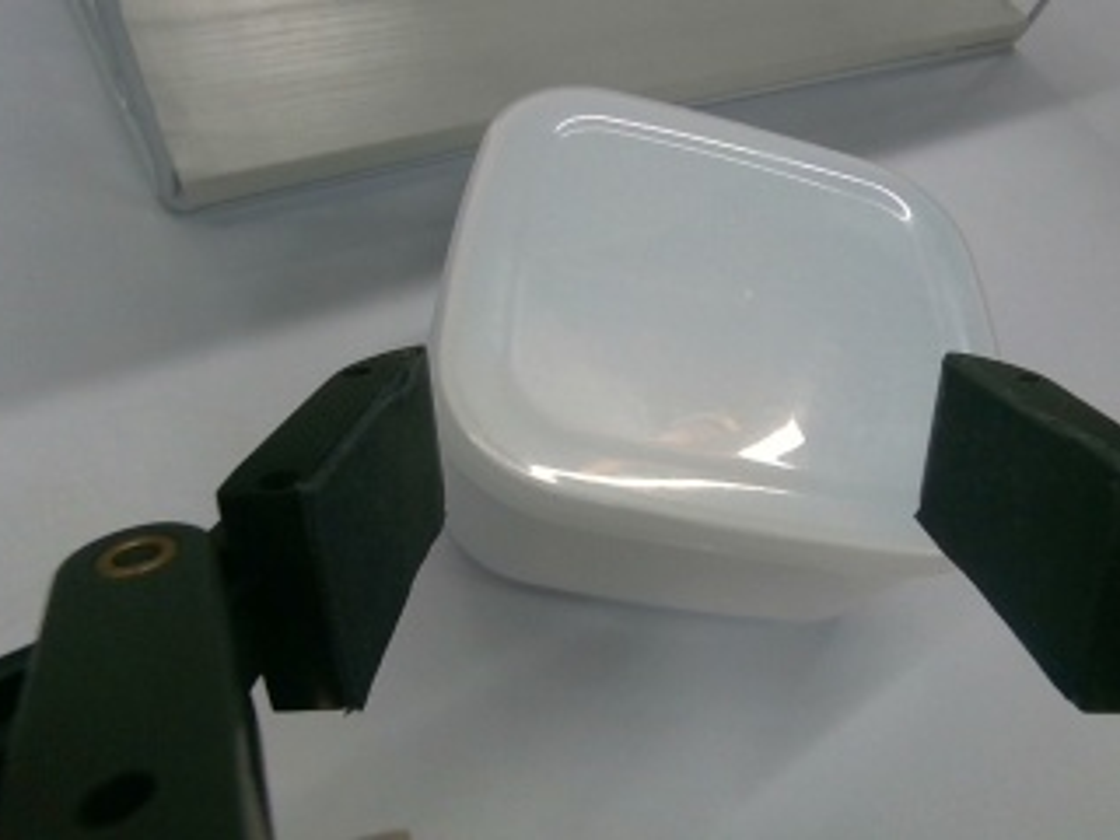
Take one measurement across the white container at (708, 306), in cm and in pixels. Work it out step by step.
Physical size ≈ 12.1 cm
Opposite edges: (657, 602), (756, 129)
Apparent size = √((756 - 657)² + (602 - 129)²) = 483 px
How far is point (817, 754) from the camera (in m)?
0.184
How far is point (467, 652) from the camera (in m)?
0.174
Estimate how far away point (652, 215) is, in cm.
17.3
